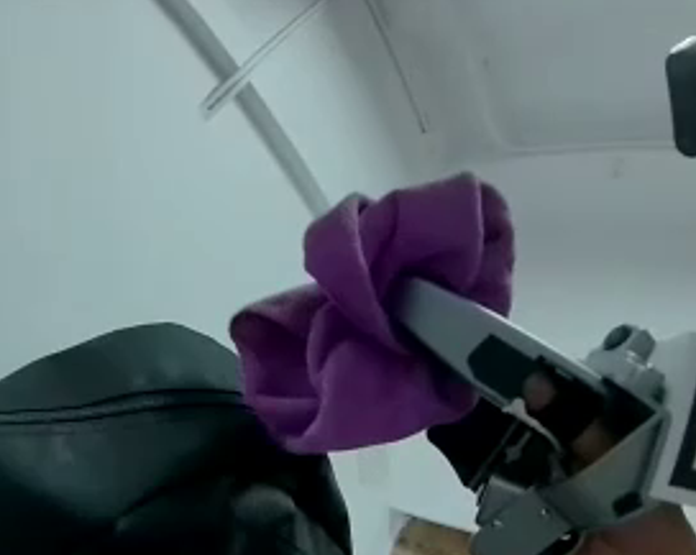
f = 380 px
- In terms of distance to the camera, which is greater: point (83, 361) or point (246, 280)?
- My answer is point (246, 280).
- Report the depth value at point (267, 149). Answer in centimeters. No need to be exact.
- 120cm.
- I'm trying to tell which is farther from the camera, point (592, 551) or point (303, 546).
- Point (303, 546) sits farther back.
